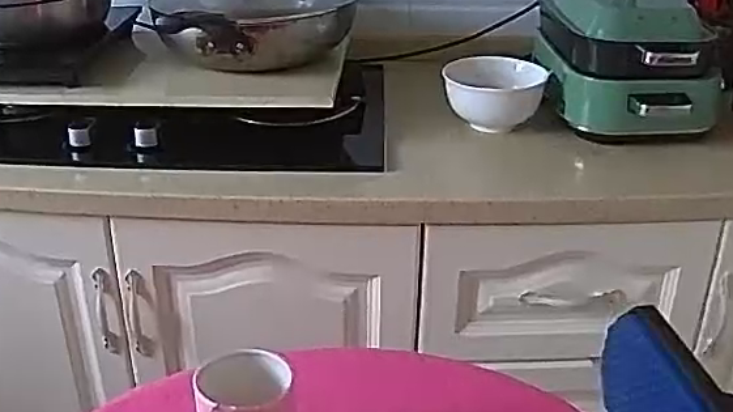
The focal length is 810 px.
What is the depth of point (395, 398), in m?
0.732
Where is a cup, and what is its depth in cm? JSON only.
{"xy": [241, 391], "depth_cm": 63.9}
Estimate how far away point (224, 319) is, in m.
1.058
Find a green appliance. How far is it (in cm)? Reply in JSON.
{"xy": [625, 49], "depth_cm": 100.6}
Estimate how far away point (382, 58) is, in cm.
147.2
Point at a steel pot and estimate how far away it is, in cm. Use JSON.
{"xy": [276, 13], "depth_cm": 113.3}
